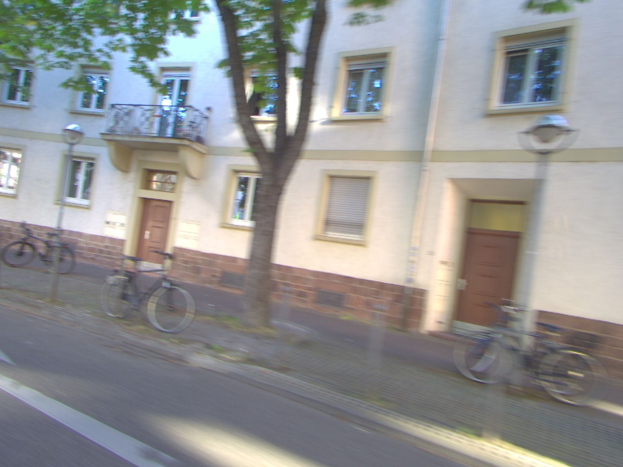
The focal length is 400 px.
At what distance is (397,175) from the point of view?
9.58 meters

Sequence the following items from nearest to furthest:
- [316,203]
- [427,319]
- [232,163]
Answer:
[427,319] < [316,203] < [232,163]

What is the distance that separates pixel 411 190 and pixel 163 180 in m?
8.62

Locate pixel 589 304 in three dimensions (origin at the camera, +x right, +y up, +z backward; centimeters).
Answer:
(509, -126, -741)

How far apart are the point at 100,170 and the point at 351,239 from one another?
8785 mm

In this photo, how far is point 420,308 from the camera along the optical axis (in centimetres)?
893

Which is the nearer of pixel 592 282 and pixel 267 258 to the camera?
pixel 267 258

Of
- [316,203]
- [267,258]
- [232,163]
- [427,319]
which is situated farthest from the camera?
[232,163]

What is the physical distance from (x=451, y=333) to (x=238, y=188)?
22.9 feet

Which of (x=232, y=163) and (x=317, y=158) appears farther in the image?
(x=232, y=163)

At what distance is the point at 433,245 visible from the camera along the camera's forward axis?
9.06 meters

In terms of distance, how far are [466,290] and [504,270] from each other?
928mm

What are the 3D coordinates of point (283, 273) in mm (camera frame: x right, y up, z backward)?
(-750, -1026, -10612)

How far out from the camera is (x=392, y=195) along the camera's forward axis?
9604 mm

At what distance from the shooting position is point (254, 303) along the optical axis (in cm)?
689

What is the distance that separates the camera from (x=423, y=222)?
363 inches

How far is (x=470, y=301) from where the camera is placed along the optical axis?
30.1ft

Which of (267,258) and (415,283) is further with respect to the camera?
(415,283)

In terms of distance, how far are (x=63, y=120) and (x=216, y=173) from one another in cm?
616

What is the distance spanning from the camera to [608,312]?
7242 millimetres

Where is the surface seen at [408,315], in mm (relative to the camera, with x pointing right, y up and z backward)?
(2188, -1794, -9033)

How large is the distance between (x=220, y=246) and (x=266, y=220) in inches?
201

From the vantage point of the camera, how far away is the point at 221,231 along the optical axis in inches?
457
